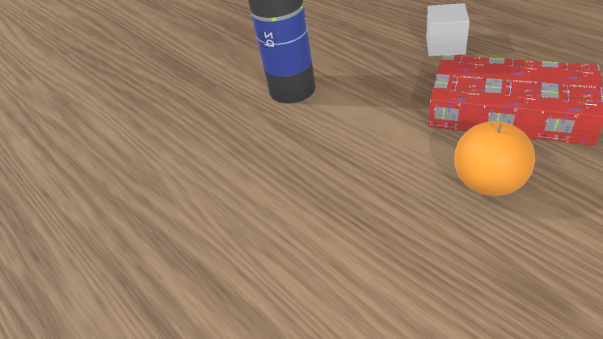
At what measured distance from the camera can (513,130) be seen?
419mm

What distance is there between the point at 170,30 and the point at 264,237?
46.9cm

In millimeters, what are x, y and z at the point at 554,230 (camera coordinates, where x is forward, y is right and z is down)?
(414, 222, 54)

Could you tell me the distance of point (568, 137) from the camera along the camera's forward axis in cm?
48.0

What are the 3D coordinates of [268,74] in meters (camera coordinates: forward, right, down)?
(0.580, -0.039, -0.114)

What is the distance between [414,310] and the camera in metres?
0.380

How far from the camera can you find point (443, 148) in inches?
19.88

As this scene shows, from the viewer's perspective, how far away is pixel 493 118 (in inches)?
19.44

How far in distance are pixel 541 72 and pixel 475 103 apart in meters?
0.091

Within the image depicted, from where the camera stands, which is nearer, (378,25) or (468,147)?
(468,147)

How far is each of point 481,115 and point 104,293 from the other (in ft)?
1.330

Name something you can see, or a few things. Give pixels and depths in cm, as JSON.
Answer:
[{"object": "box", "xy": [520, 97], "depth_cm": 48.7}, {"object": "cube", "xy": [447, 29], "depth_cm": 59.9}]

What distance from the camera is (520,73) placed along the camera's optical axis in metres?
0.514

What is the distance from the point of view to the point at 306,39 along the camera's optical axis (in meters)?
0.558

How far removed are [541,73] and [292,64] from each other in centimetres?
27.3

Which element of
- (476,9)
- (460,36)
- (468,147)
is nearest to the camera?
(468,147)

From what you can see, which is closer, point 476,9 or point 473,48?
point 473,48

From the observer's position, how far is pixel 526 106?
1.559 feet
